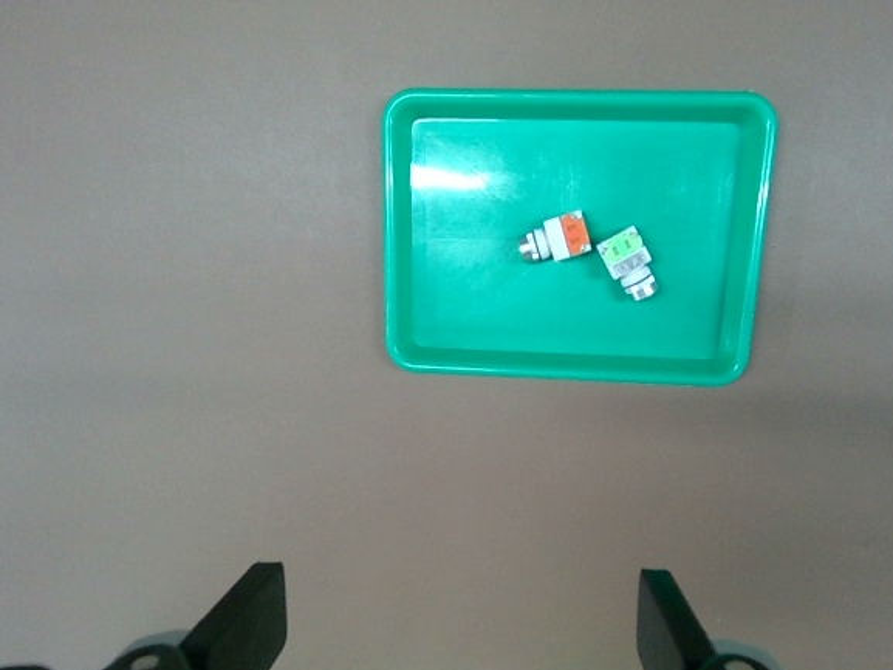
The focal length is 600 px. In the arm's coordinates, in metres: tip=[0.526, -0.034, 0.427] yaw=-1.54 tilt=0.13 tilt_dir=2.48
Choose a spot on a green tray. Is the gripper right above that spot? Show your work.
Green tray: at (466, 296)
Where the gripper would land: (527, 359)
Error right in the image ≈ -0.058 m
Error up in the image ≈ 0.060 m
Image right, in the arm's axes = (cos(yaw), sin(yaw)) = (cos(-1.54), sin(-1.54)) = (0.031, -1.000)
Image up, in the arm's axes = (-sin(yaw), cos(yaw)) = (1.000, 0.031)
Move = error right × image right + error up × image up = -0.058 × (0.031, -1.000) + 0.060 × (1.000, 0.031) = (0.058, 0.060) m
Target = tip + move = (0.526, -0.034) + (0.058, 0.060) = (0.584, 0.026) m
Distance to move = √(0.058² + 0.060²) = 0.083 m
Lined up (within 0.02 m)? 0.083 ≥ 0.02, so no
